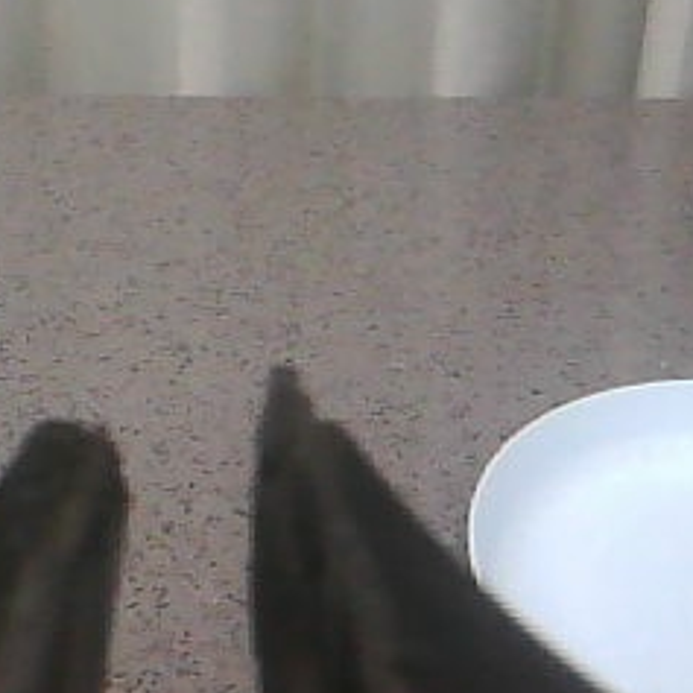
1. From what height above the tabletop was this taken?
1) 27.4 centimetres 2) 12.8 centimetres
1) 27.4 centimetres
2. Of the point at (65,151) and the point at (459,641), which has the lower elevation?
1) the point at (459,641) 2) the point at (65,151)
2) the point at (65,151)
